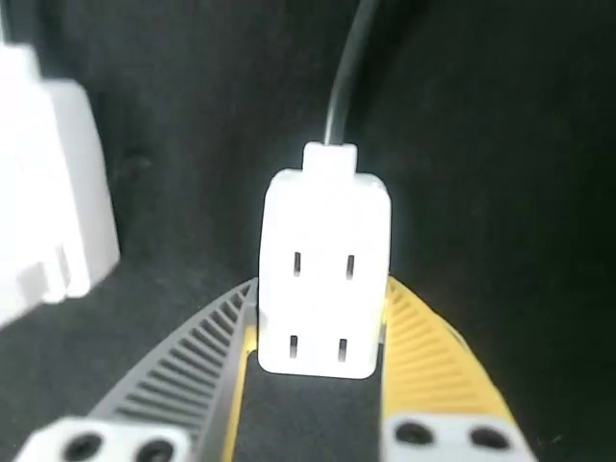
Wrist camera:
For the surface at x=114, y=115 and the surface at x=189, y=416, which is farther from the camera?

surface at x=114, y=115

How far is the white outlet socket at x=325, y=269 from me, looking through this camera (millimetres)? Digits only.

103

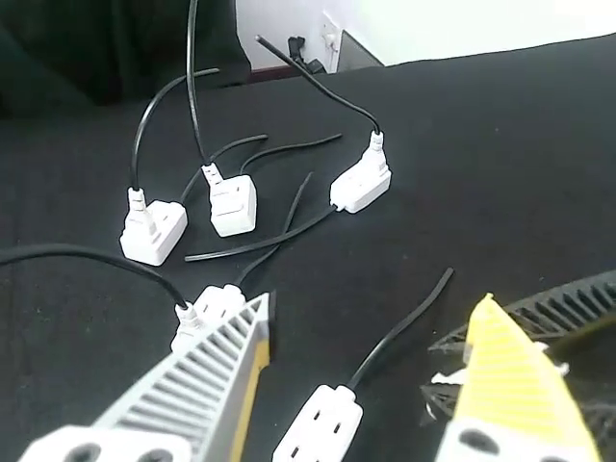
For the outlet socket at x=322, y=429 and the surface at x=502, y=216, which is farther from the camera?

surface at x=502, y=216

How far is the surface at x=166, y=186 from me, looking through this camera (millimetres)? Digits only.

367

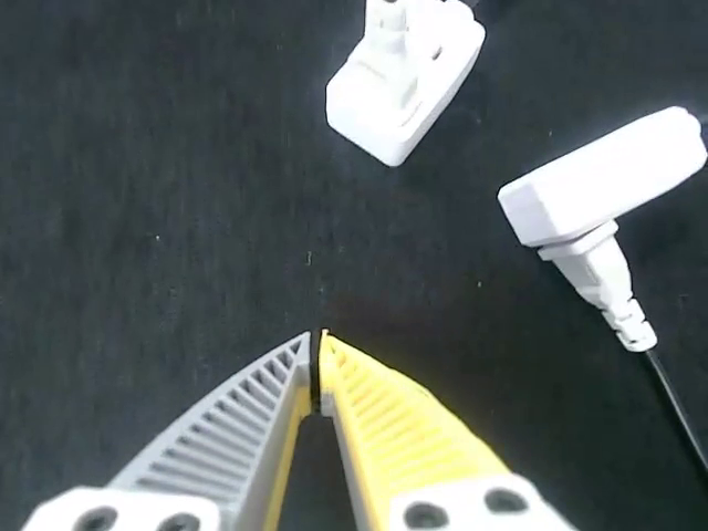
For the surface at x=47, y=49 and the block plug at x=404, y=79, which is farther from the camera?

surface at x=47, y=49

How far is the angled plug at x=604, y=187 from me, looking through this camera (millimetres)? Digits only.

120

